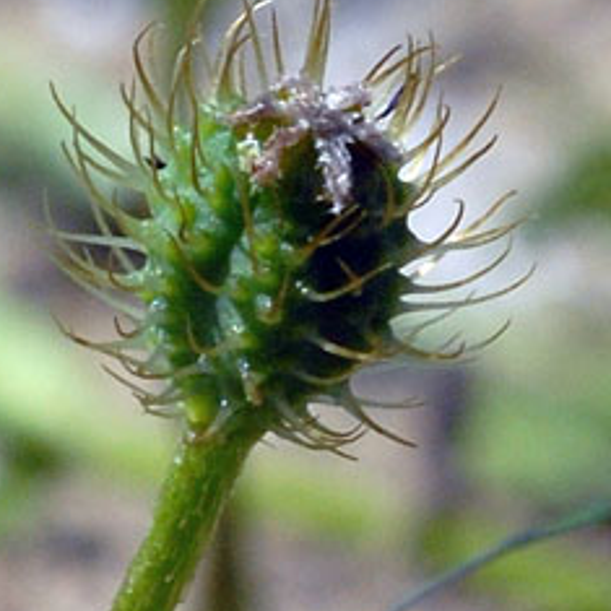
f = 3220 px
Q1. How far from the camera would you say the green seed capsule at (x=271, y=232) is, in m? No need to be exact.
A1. Looks like 0.07 m.

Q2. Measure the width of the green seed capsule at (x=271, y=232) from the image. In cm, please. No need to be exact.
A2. I'd say 1 cm.

